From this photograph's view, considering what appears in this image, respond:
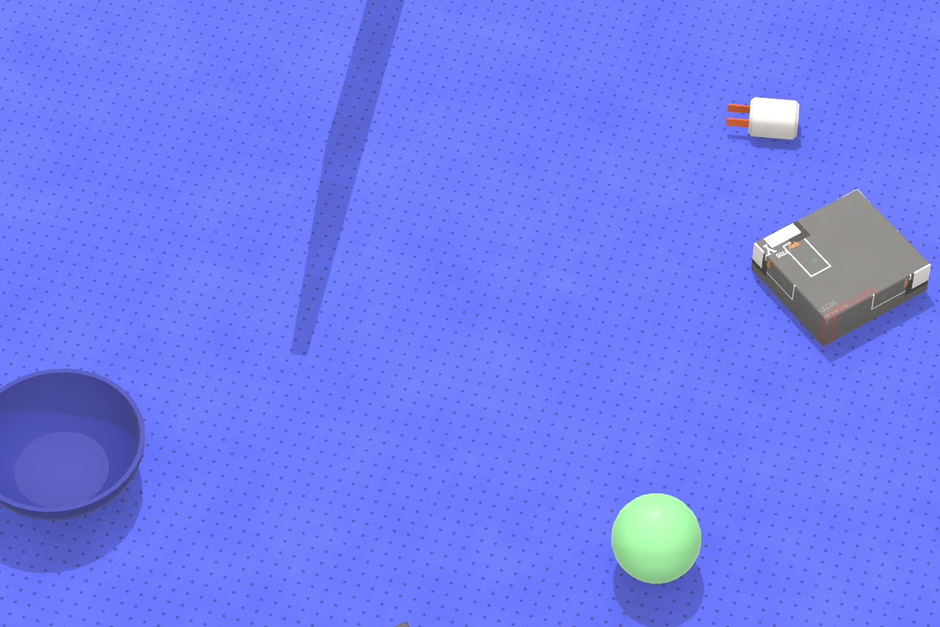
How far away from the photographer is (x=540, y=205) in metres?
2.03

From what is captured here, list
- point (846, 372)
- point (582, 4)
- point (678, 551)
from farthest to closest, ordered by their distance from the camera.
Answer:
point (582, 4) → point (846, 372) → point (678, 551)

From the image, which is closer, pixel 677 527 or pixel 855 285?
pixel 677 527

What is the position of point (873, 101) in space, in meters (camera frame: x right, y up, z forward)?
(0.274, 0.144, 2.084)

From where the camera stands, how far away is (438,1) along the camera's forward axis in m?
2.14

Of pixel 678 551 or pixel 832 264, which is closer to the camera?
pixel 678 551

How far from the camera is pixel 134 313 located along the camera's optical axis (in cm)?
196.9

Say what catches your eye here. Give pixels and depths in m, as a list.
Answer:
- charger [767, 117]: 2.047 m
- ball [656, 538]: 1.801 m

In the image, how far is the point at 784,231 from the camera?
1.98 m

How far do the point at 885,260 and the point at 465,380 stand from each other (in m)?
0.28

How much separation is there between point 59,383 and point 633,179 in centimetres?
41.1

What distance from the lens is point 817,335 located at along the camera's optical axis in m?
1.95

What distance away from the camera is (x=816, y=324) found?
6.381 ft

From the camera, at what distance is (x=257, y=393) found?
6.328ft

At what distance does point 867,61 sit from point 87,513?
25.19 inches

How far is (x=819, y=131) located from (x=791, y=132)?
0.03 metres

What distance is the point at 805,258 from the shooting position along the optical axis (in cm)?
196.2

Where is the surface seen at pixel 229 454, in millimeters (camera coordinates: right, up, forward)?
(-149, -87, 1899)
